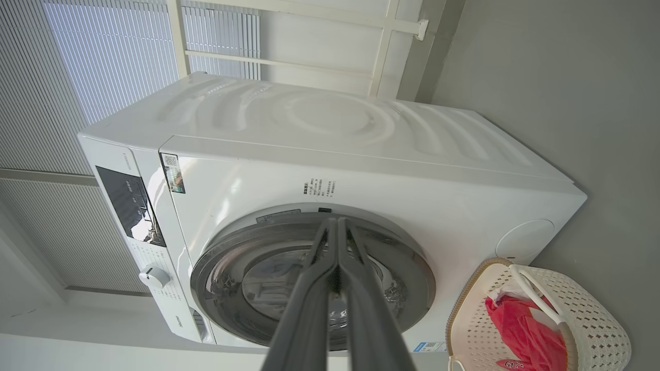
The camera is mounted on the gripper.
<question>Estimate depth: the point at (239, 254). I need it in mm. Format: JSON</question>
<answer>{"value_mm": 417}</answer>
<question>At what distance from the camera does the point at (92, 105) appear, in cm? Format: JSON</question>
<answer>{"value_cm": 116.7}</answer>
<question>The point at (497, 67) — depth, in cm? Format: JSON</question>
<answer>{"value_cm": 65.0}</answer>
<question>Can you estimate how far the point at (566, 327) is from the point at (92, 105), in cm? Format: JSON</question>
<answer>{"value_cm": 175.5}</answer>
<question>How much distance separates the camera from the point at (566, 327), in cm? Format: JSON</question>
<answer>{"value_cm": 30.5}</answer>
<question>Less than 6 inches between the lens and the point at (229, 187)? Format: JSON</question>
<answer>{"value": false}</answer>
